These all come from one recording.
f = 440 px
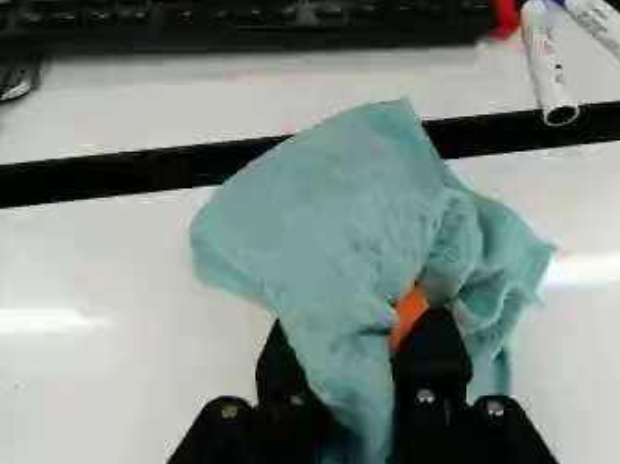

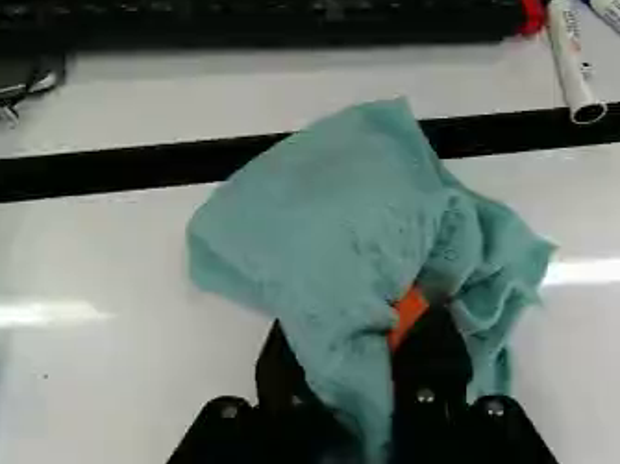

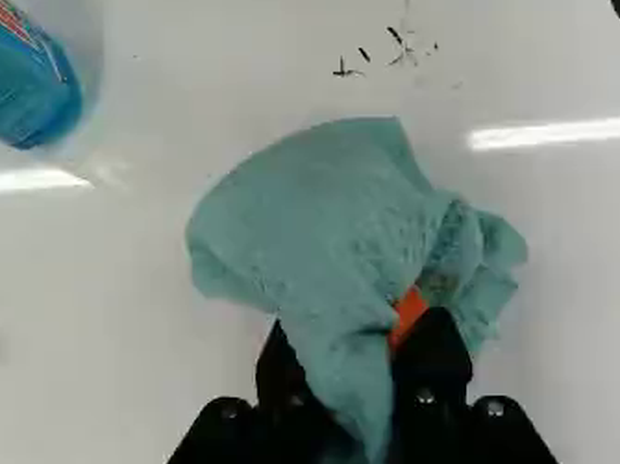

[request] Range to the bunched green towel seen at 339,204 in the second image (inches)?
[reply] roughly 4.7 inches
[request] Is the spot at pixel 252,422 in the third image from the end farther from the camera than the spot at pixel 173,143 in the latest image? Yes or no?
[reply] no
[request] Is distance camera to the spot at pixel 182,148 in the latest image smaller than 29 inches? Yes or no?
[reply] yes
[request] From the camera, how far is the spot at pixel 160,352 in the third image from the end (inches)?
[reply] roughly 8.6 inches
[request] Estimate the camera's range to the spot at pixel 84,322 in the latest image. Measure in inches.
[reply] roughly 10.9 inches
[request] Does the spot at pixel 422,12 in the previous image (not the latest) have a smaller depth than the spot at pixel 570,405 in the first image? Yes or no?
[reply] no
